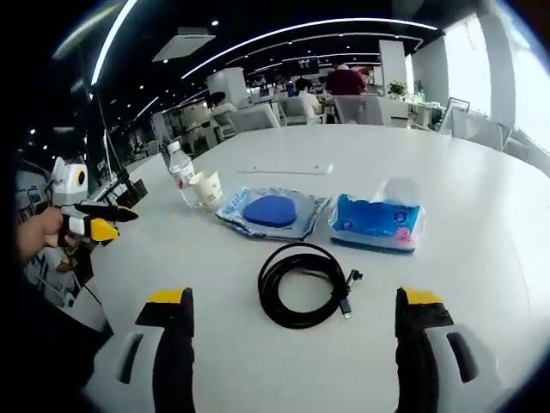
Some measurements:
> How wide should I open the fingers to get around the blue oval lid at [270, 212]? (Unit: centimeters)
Approximately 11.1 cm.
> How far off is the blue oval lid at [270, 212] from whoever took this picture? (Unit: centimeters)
Approximately 35.2 cm.
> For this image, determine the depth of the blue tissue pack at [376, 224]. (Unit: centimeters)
Approximately 25.2 cm.
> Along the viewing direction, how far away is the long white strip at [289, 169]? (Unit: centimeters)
Approximately 51.7 cm.
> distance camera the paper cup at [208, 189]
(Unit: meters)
Approximately 0.387 m.
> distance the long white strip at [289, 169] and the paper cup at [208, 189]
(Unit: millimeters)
Approximately 237 mm.
